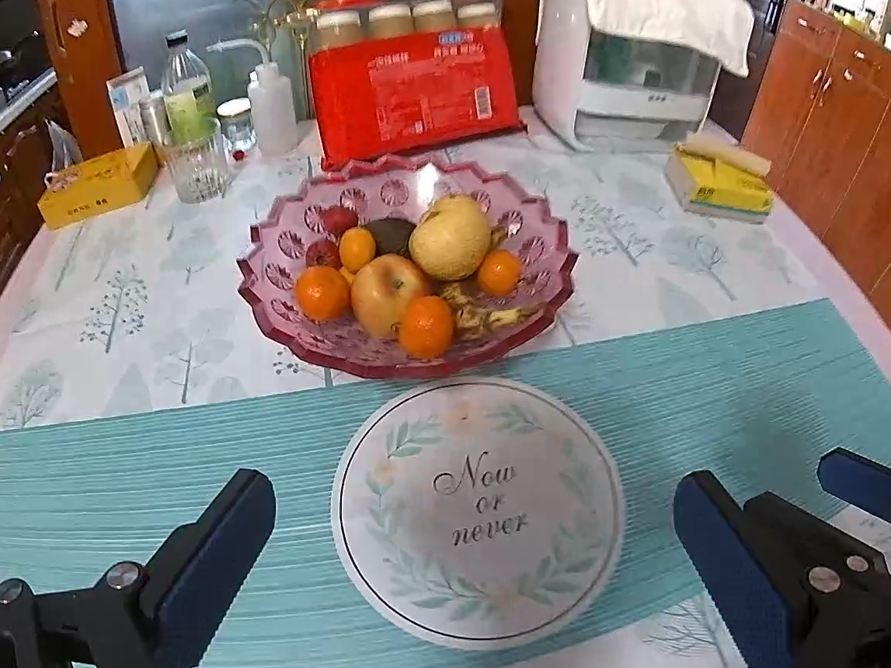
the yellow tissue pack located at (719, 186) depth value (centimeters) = 53
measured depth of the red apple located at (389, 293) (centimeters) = 36
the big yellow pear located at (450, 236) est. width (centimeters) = 6
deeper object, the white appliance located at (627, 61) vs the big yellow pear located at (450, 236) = white appliance
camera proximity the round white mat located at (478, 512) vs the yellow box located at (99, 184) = round white mat
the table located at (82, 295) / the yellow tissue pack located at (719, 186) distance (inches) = 31
